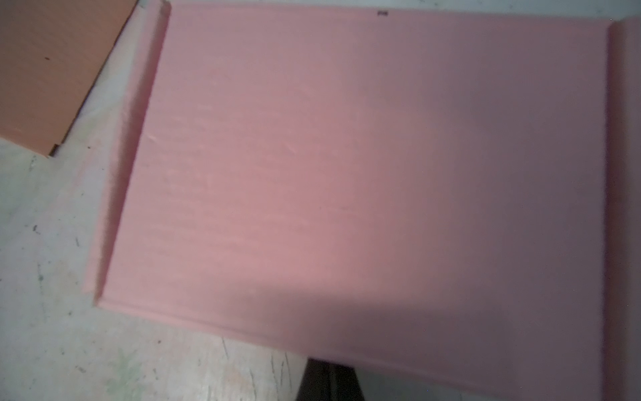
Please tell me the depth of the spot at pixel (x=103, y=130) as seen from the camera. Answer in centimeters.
Approximately 12.9 cm.

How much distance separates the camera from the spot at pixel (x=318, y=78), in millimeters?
Approximately 80 mm.

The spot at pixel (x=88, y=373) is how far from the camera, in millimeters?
Approximately 113 mm.

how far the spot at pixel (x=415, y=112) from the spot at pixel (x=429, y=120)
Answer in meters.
Approximately 0.005 m.

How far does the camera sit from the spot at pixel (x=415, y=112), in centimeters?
Approximately 7.7 cm.

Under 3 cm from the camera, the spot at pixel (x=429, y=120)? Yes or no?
No.

